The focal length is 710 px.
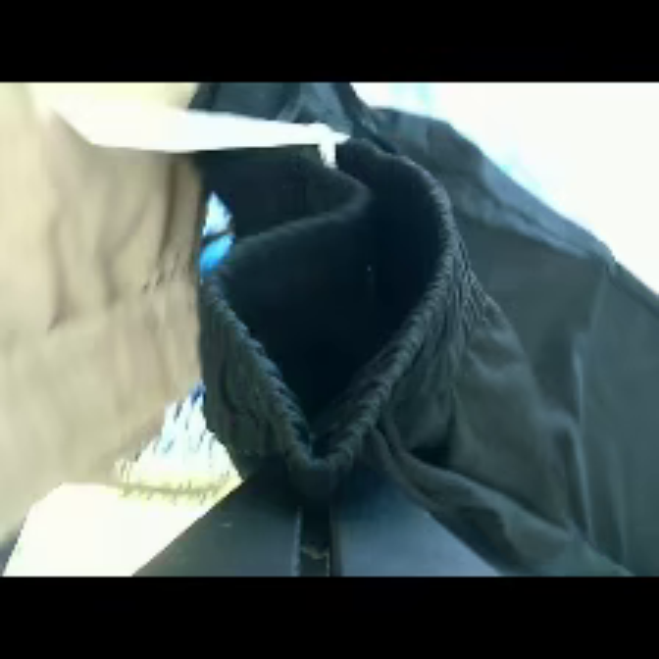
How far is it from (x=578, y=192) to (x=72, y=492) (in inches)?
16.03

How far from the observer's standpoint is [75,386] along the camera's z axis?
0.292 meters

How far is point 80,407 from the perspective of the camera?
29.7cm

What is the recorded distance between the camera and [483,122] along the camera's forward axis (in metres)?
0.481

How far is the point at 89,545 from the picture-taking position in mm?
335

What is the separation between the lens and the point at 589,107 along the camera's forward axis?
1.754ft

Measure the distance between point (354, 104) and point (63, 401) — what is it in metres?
0.247

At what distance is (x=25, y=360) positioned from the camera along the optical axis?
10.70 inches

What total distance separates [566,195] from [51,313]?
1.268 ft

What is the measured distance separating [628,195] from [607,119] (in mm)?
61

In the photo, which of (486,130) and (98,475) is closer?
(98,475)

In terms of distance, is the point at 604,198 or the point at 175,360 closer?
the point at 175,360

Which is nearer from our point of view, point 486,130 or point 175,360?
point 175,360

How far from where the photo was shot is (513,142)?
493 mm

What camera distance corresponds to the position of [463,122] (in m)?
0.472

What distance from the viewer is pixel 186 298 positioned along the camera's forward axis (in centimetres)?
33.8

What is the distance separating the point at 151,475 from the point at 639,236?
42.2 centimetres

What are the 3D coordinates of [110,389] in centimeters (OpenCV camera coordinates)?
(-8.6, 2.1, 30.9)

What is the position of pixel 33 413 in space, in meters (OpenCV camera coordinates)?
(-0.107, 0.028, 0.277)

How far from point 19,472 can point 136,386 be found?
2.57 inches

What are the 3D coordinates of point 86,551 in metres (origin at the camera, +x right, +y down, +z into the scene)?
(-0.104, 0.099, 0.334)
